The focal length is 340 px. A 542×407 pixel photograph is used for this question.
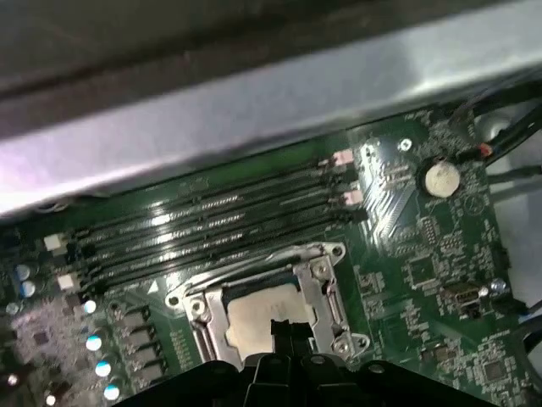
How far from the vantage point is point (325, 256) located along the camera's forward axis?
0.19 m

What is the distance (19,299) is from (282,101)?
0.21m

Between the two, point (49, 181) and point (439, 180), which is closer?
point (49, 181)

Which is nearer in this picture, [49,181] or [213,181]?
[49,181]

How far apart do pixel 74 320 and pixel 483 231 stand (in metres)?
0.24

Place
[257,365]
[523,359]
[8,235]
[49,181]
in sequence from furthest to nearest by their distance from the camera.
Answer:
1. [523,359]
2. [8,235]
3. [257,365]
4. [49,181]

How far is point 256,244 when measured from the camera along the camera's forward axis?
0.19m

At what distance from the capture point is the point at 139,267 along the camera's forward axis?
184 mm

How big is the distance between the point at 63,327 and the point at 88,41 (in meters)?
0.20

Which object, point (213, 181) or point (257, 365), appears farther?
point (213, 181)

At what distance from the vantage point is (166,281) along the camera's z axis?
186mm

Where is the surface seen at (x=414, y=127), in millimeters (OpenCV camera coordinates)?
(81, -45, 189)

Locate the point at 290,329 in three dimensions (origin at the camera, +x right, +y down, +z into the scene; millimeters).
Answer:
(8, 54, 148)

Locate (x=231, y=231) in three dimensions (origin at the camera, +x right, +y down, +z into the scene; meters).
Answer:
(-0.022, 0.013, 0.185)

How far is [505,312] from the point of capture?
0.19 meters

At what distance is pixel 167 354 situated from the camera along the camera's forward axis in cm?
19.0

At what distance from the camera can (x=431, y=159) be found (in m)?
0.19

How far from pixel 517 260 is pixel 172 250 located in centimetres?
21.6

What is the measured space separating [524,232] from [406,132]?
0.355 feet

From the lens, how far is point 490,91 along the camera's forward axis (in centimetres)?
20.4

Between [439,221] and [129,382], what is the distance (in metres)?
0.20

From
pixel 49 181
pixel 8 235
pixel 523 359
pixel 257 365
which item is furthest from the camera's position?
pixel 523 359

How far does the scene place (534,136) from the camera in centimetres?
21.1
